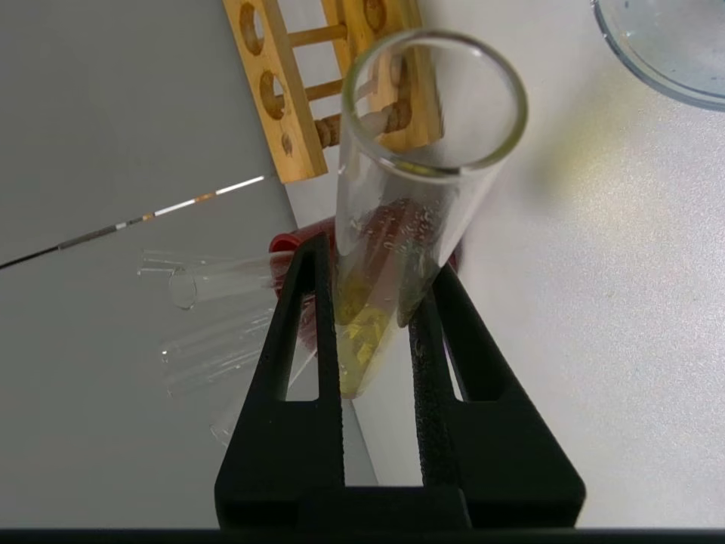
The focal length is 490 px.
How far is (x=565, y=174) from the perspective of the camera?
0.224 metres

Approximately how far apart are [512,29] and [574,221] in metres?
0.089

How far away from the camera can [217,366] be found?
438mm

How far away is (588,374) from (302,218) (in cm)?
27.4

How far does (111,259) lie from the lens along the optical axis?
1.234 feet

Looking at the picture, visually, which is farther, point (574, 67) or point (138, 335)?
point (138, 335)

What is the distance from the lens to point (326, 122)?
23.7 cm

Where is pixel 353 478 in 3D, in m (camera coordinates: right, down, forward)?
(-0.011, 0.230, 0.543)

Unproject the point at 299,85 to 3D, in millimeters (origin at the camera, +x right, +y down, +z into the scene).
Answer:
(-28, -83, 215)

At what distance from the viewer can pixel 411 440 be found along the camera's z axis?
0.447 metres

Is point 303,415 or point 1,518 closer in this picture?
point 303,415

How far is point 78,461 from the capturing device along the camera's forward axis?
0.376 meters

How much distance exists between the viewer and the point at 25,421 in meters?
0.352

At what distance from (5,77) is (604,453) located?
1.476 ft

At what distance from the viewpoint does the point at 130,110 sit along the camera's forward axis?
372 millimetres

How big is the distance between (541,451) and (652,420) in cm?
20.3

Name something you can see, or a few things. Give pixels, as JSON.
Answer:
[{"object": "yellow tube", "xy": [406, 211]}]

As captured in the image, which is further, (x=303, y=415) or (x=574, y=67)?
(x=574, y=67)
